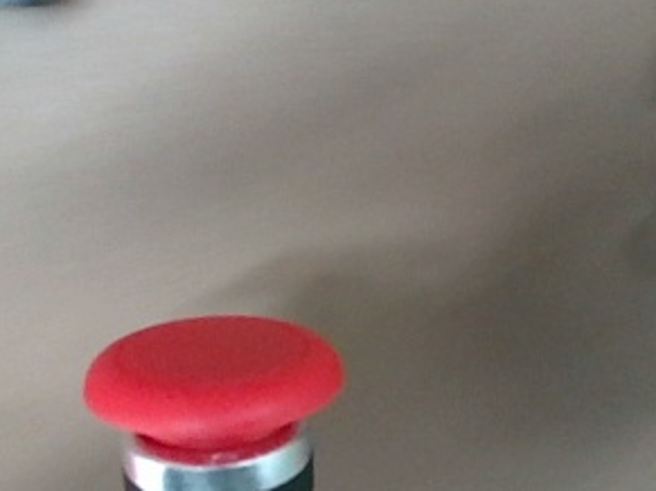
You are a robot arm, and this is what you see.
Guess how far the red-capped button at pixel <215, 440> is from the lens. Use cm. 12.4
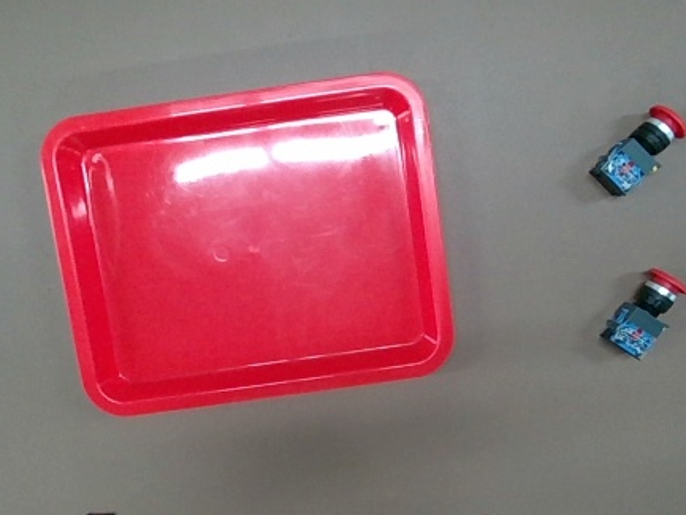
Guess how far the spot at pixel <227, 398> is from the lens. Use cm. 53.8
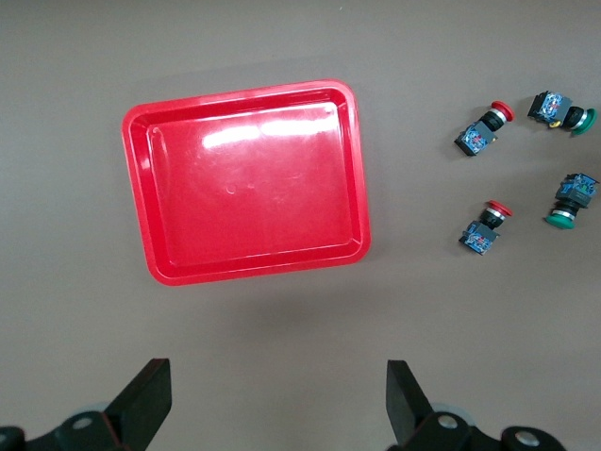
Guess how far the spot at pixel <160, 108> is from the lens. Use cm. 50.8
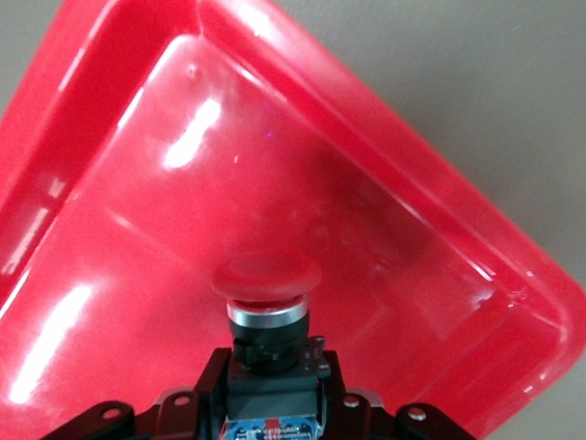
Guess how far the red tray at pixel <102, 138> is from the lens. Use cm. 16.2
